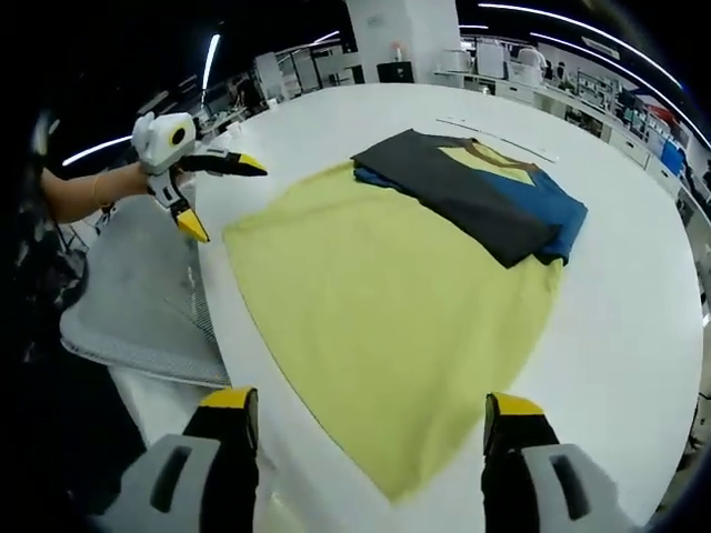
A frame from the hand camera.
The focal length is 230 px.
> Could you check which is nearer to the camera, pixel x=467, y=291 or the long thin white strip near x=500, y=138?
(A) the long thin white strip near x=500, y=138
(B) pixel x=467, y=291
(B) pixel x=467, y=291
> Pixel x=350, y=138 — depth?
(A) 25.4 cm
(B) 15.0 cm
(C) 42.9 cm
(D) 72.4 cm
(C) 42.9 cm
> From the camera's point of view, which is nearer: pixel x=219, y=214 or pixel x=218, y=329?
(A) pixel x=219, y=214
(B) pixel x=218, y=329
(B) pixel x=218, y=329
